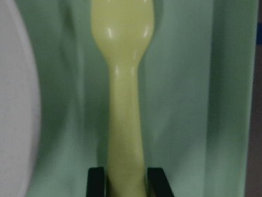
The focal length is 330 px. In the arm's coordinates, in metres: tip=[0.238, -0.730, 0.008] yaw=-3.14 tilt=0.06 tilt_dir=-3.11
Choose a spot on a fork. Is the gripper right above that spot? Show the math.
Fork: pixel (122, 39)
Going straight down, the gripper lands at: (125, 189)
Offset right in the image ~ -0.002 m
Offset up in the image ~ 0.071 m
Image right, in the arm's axes = (cos(yaw), sin(yaw)) = (cos(-3.14), sin(-3.14)) = (-1.000, -0.002)
Image up, in the arm's axes = (-sin(yaw), cos(yaw)) = (0.002, -1.000)
Move = offset right * image right + offset up * image up = -0.002 * (-1.000, -0.002) + 0.071 * (0.002, -1.000) = (0.002, -0.071) m
Goal = tip + move = (0.238, -0.730) + (0.002, -0.071) = (0.240, -0.801) m
Distance to move = sqrt(0.002**2 + (-0.071)**2) = 0.071 m
Lined up (within 0.02 m)? 0.071 >= 0.02, so no
